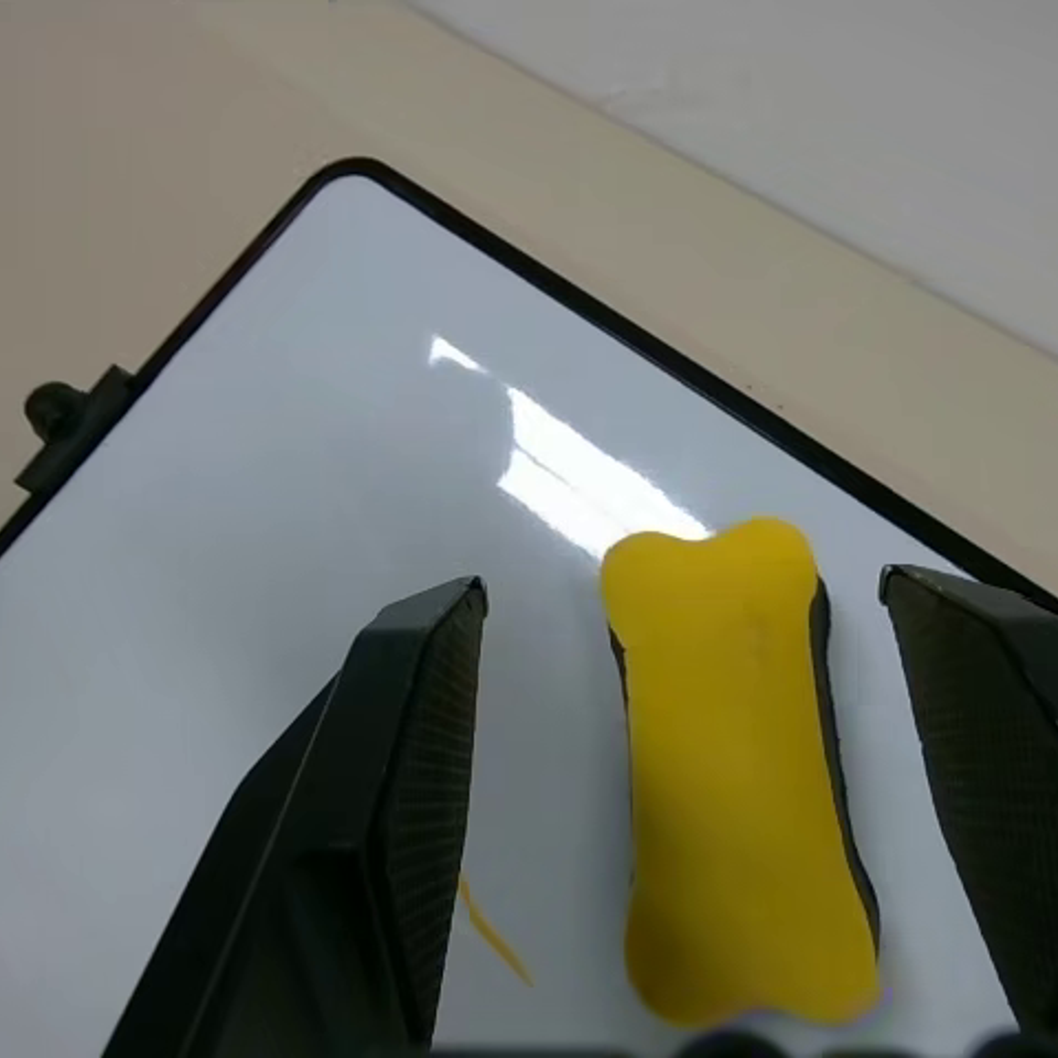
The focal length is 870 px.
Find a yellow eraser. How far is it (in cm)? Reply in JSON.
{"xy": [741, 763], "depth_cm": 13.2}
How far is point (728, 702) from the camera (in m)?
0.135
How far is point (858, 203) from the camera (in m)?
0.189
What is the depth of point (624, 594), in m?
0.143
